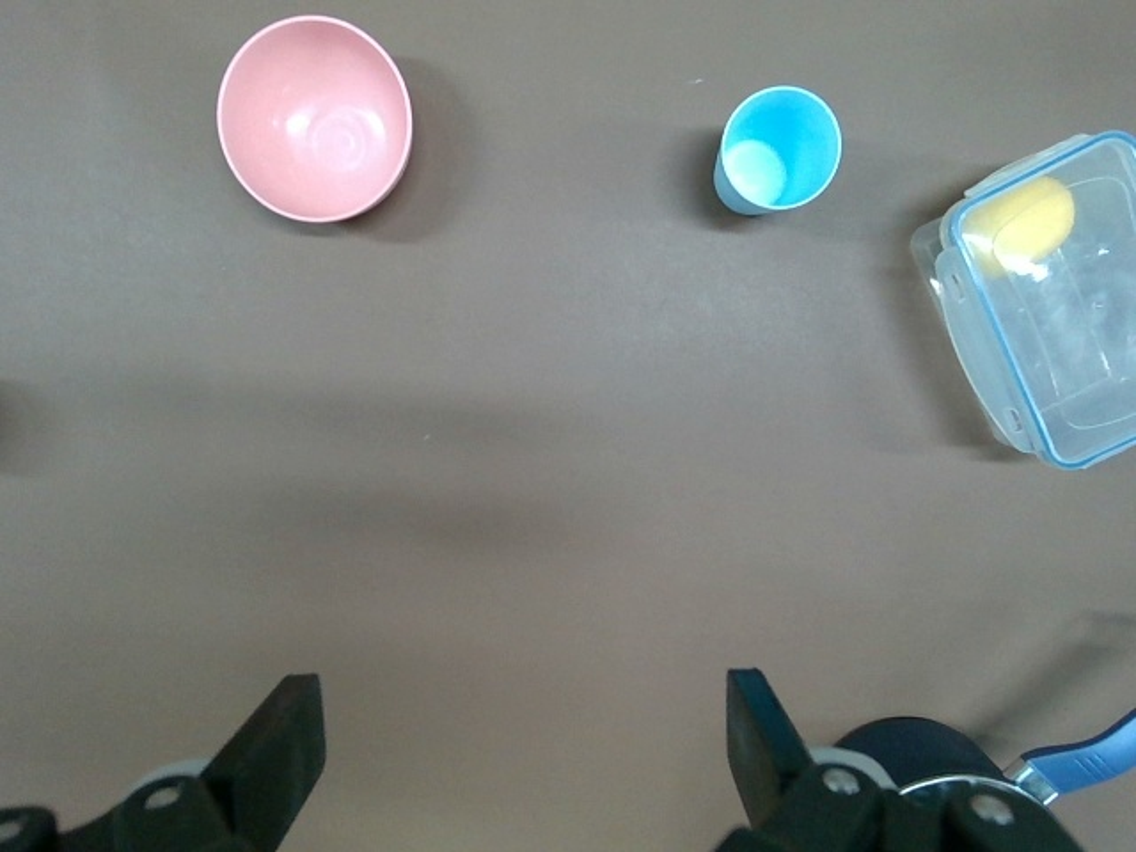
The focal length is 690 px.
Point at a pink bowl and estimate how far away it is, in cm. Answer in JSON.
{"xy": [313, 102], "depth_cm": 50.1}
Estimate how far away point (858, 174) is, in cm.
51.8
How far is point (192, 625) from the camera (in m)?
0.57
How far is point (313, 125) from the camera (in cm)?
50.7
